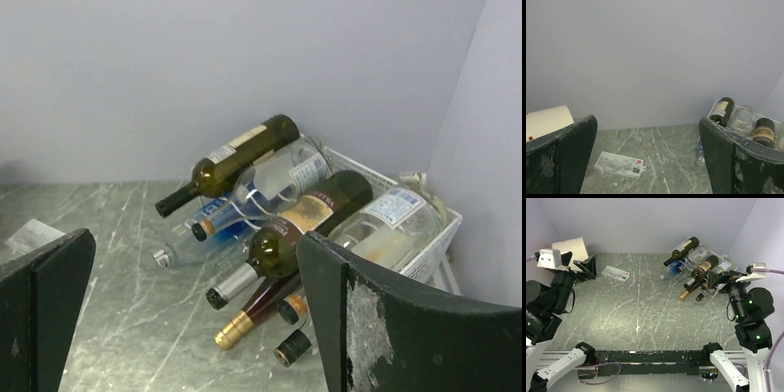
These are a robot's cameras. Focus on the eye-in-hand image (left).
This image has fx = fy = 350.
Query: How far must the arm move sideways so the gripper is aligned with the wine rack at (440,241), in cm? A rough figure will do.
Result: About 31 centimeters to the right.
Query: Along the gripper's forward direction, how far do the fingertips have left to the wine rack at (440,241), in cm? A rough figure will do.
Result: Estimated 17 centimeters.
